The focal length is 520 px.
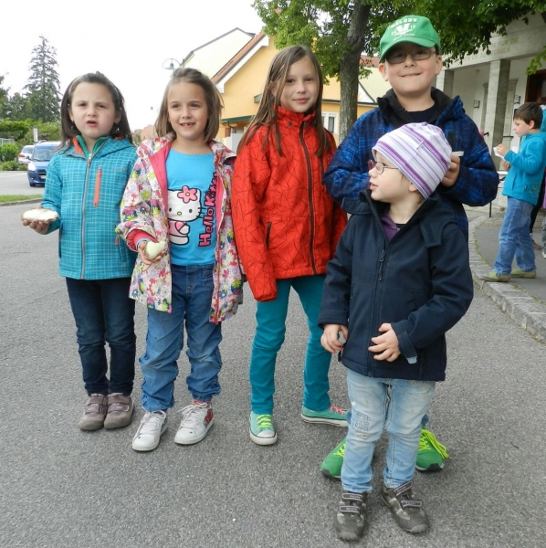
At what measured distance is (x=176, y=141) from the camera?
2.71 metres

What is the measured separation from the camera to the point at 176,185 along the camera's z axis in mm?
2611

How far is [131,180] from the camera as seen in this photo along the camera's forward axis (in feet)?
8.44

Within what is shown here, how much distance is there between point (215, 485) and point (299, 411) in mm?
840

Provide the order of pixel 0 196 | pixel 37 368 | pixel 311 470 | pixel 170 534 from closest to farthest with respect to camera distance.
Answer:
pixel 170 534 → pixel 311 470 → pixel 37 368 → pixel 0 196

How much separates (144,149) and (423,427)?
6.38ft

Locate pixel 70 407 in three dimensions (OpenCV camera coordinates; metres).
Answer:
(-1.18, 0.78, 3.07)

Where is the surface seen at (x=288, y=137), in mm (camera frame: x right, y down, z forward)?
(74, -668, 2568)

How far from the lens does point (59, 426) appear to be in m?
2.85

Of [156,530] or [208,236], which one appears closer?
[156,530]

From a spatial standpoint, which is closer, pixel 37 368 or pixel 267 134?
pixel 267 134

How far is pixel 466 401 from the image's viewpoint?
10.5 ft

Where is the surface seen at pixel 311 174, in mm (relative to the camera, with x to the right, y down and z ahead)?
(189, -483, 2561)

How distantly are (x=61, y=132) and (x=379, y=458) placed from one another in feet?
7.73

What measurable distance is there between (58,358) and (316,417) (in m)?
2.00

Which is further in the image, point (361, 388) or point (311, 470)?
point (311, 470)

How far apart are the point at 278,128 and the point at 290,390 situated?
1.65 metres

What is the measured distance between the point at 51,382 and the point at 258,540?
1.98 metres

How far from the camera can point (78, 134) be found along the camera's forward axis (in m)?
2.76

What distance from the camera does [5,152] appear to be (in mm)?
38500

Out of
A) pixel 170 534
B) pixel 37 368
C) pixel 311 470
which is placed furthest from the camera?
pixel 37 368

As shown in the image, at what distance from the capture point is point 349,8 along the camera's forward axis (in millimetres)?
14836

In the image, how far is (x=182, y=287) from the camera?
2684 mm
